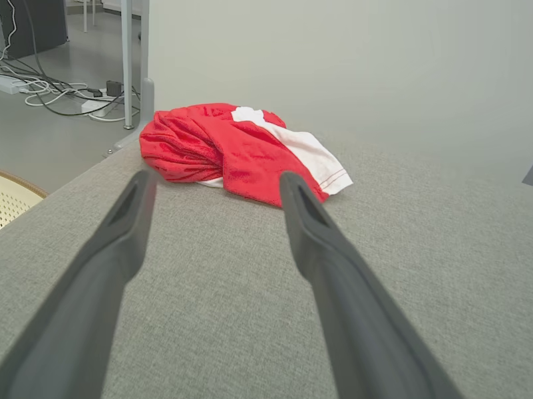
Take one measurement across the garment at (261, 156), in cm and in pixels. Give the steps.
True size ≈ 22.1 cm
Endpoints: (143, 129), (349, 176)
Size in pixels = √((349 − 143)² + (176 − 129)²) = 211 px
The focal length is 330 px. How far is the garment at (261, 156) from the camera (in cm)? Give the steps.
Distance from the camera = focal length × true size ÷ size in pixels = 330 × 22.1 ÷ 211 = 34.6 cm
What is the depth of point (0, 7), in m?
1.509
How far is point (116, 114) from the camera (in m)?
1.298
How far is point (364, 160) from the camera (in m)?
0.414
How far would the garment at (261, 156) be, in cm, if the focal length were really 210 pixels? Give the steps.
Distance from the camera = focal length × true size ÷ size in pixels = 210 × 22.1 ÷ 211 = 22.0 cm
